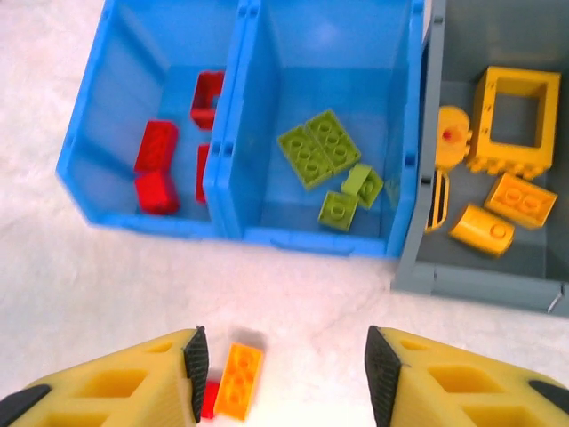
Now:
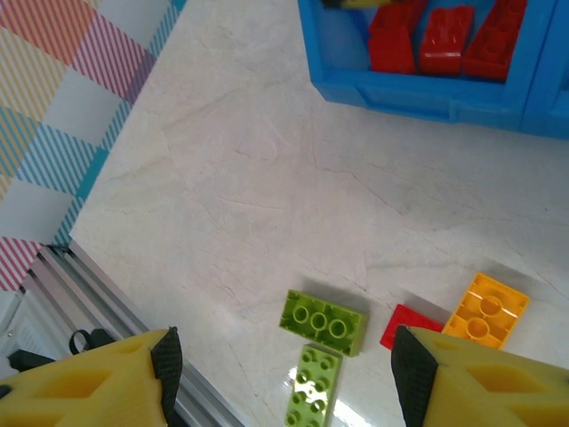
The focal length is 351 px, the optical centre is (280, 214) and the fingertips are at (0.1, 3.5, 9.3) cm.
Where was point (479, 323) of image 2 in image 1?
[239, 375]
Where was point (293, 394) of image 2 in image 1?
out of view
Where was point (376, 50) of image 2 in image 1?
[141, 189]
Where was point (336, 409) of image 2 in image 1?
out of view
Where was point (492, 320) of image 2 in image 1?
[245, 372]
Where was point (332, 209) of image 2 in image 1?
[132, 314]
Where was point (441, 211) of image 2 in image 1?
[209, 299]
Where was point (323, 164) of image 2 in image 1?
[118, 277]
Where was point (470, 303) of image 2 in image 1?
[232, 364]
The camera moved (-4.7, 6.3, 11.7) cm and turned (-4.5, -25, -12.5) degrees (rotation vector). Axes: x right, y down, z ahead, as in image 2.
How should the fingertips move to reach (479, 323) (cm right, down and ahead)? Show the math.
In image 1: (239, 375)
Lens distortion: small
Without the rotation = (239, 375) rotated by (4.5, 25, 12.5) degrees = (362, 350)
Disparity in x = 362 - 479 = -117 px
Pixels from centre = 362 - 280 = 82 px
Depth = (focal length * move right - pixels from centre * move ahead) / disparity = (351 * (-4.7) - 82 * 11.7) / (-117) = (-1649.7 - 959.4) / (-117) = -2609.1 / (-117) = 22.3 cm
Right of the camera: about 12.8 cm
Down from the camera: about 7.0 cm
From the fingertips = (right, down, depth) - fingertips = (12.8, 7.0, 22.3) - (0.1, 3.5, 9.3) = (12.7, 3.5, 13.0) cm
Between the fingers? no
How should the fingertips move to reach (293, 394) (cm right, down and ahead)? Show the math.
In image 1: out of view, so can't triangulate
Estimated depth: about 26.9 cm
Right of the camera = (x - centre x) * depth / focal length = (293 - 280) * 26.9 / 351 = 1.0 cm
Down from the camera = (y - centre y) * depth / focal length = (394 - 214) * 26.9 / 351 = 13.8 cm
From the fingertips = (right, down, depth) - fingertips = (1.0, 13.8, 26.9) - (0.1, 3.5, 9.3) = (0.9, 10.3, 17.6) cm
Between the fingers? no
